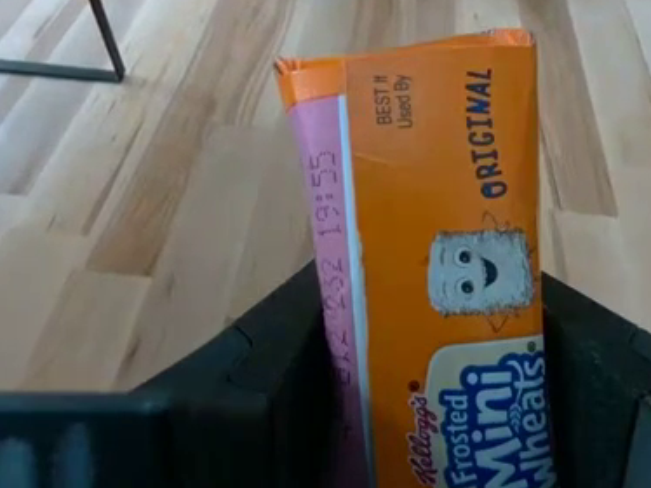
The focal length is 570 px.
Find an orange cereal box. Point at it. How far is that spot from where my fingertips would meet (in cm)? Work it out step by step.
Where the fingertips would meet: pixel (425, 283), depth ≈ 11.0 cm
Orange cereal box: pixel (413, 115), depth ≈ 7.5 cm
Forward = object depth − fingertip depth = 7.5 − 11.0 = -3.5 cm
Right of the fingertips ≈ -0.5 cm
Down from the fingertips ≈ -2.8 cm
Straight-line distance = √(forward² + right² + down²) = √((-3.5)² + (-0.5)² + (-2.8)²) = 4.5 cm
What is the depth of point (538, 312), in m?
0.07
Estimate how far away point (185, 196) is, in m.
0.34
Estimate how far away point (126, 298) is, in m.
0.30
